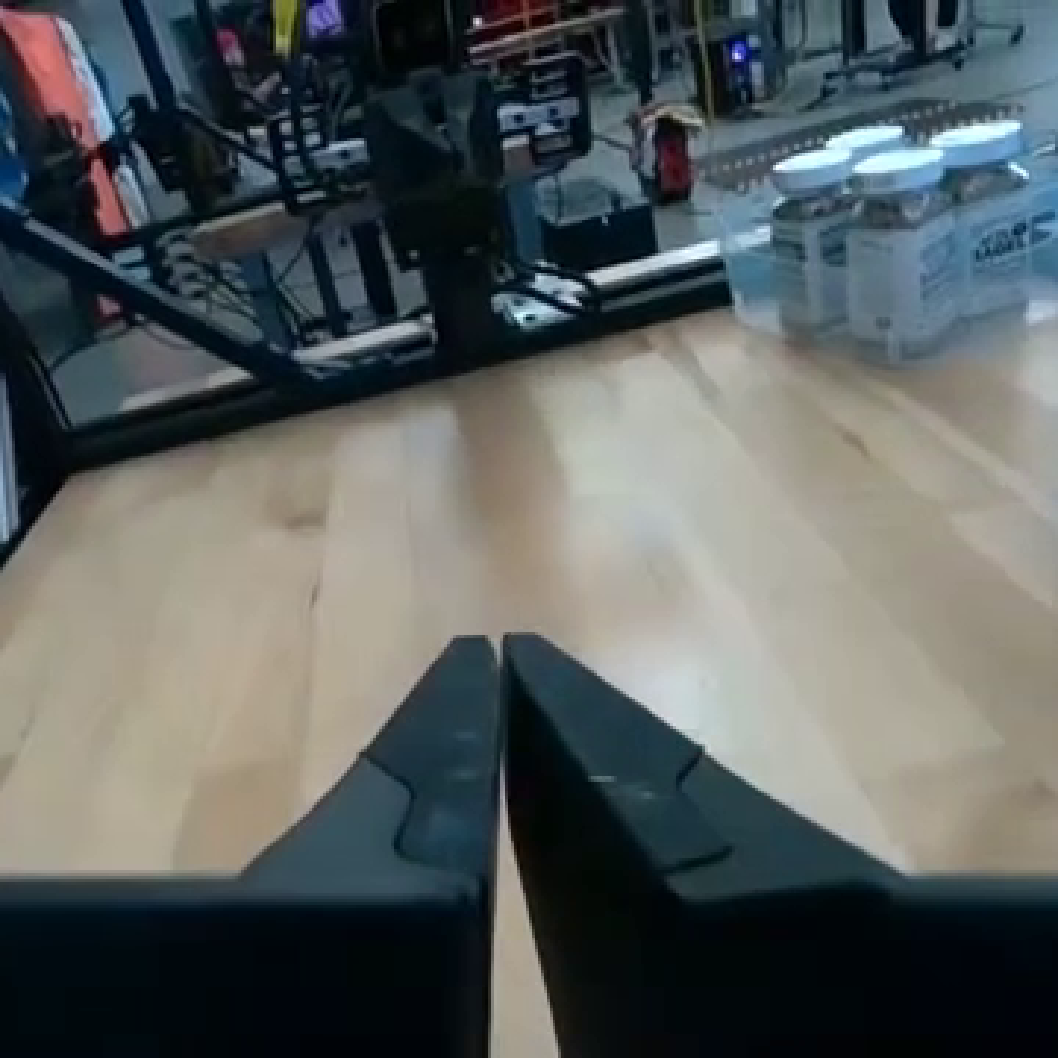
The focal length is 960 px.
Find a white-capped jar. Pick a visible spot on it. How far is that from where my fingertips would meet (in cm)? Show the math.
Where the fingertips would meet: pixel (489, 696), depth ≈ 10.9 cm
White-capped jar: pixel (815, 207), depth ≈ 56.8 cm
Ahead = object depth - fingertip depth = 56.8 - 10.9 = 45.9 cm
Right of the fingertips ≈ 23.9 cm
Down from the fingertips ≈ -21.3 cm
Straight-line distance = √(ahead² + right² + down²) = √(45.9² + 23.9² + (-21.3)²) = 56.0 cm
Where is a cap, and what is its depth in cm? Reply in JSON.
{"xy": [900, 171], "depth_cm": 50.8}
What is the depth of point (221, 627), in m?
0.494
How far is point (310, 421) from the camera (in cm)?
74.2
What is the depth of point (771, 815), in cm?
6.6
